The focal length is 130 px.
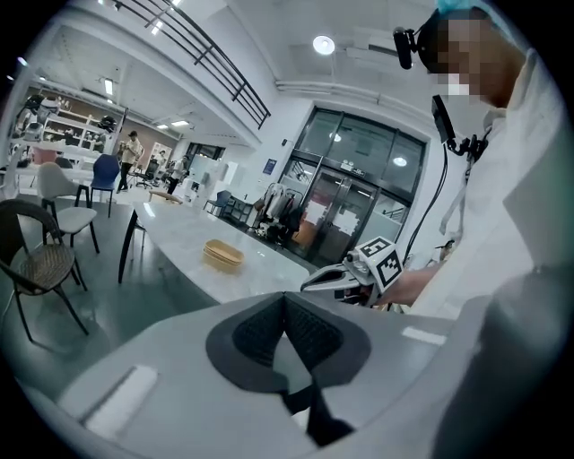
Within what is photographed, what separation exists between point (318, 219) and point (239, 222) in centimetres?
226.0

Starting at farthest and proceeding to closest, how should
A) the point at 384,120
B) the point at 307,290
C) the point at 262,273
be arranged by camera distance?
1. the point at 384,120
2. the point at 262,273
3. the point at 307,290

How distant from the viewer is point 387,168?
2926 millimetres

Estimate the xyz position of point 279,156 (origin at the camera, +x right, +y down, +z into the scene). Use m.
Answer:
(-0.147, -2.027, 3.614)

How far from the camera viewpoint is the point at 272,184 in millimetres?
3620

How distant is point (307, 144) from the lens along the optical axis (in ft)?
12.008

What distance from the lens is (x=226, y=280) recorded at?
46.8 cm

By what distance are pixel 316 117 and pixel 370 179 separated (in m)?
2.640

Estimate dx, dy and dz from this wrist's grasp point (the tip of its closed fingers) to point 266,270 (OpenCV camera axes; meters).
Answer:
(-0.101, 0.173, 0.577)

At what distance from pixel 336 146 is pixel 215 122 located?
142.82 inches

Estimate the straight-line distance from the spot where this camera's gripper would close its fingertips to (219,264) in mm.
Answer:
490

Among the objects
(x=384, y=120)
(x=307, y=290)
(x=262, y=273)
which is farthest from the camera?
(x=384, y=120)

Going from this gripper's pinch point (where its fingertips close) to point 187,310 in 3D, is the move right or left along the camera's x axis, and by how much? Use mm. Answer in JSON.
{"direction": "left", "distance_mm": 824}

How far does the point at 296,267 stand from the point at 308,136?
4.156 metres

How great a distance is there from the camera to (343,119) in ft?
10.838

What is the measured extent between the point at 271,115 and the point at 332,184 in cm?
307.1

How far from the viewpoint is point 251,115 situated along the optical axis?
3.250 metres

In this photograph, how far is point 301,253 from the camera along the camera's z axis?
3.622 meters

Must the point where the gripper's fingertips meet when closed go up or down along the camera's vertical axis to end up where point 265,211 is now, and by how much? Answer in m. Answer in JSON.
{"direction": "up", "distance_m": 0.497}

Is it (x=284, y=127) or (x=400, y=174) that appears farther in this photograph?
(x=284, y=127)

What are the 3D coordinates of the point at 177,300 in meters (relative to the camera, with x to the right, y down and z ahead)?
(-0.936, 0.644, 0.913)

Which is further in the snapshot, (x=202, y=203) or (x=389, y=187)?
(x=202, y=203)

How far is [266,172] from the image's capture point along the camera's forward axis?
374.4cm

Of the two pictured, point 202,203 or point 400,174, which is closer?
point 400,174

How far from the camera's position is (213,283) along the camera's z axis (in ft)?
1.363

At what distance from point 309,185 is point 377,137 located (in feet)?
8.151

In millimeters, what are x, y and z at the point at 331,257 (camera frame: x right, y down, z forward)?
(1222, 800, 3381)
